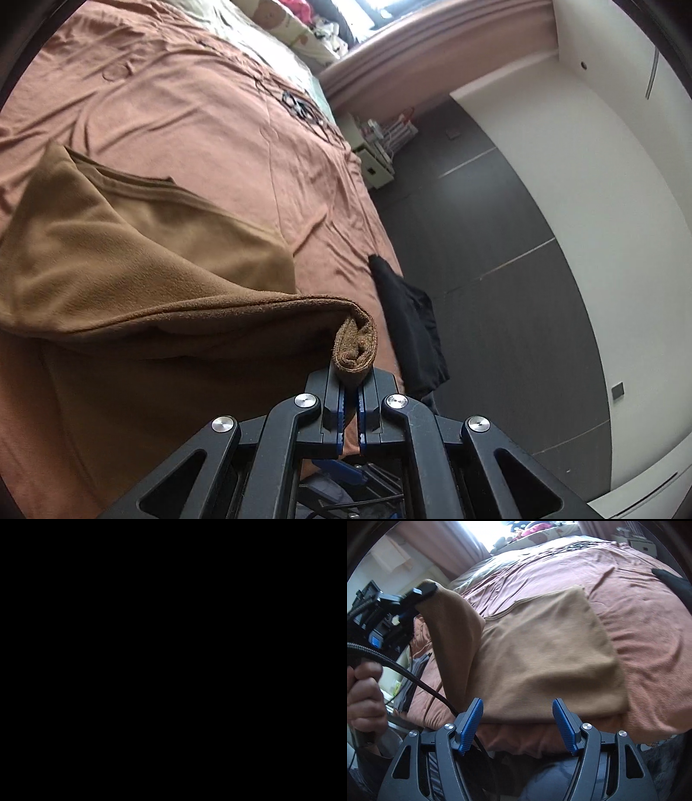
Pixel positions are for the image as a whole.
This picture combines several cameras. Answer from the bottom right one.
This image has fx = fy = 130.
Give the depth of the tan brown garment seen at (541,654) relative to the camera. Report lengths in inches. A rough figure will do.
Depth: 9 inches.
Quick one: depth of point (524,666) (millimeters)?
It's about 237 millimeters away.
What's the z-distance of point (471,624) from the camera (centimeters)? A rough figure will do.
Depth: 25 centimeters.
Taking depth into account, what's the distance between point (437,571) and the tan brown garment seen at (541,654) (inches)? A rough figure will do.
It's about 77 inches.
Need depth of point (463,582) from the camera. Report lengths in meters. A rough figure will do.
Point (463,582) sits about 1.08 meters away.
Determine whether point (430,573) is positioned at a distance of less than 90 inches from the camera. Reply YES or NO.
YES
